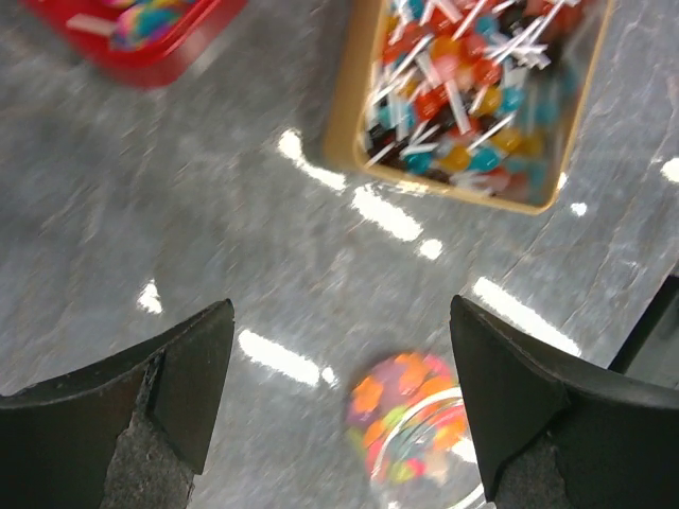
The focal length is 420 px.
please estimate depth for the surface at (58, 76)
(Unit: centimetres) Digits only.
17.5
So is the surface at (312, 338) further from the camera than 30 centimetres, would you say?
No.
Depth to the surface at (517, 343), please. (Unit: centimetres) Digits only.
9.9
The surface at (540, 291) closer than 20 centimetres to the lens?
No.
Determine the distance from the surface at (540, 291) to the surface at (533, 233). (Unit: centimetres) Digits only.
4.3
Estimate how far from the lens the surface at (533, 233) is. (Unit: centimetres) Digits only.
28.0
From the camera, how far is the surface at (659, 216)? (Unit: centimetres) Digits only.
32.0
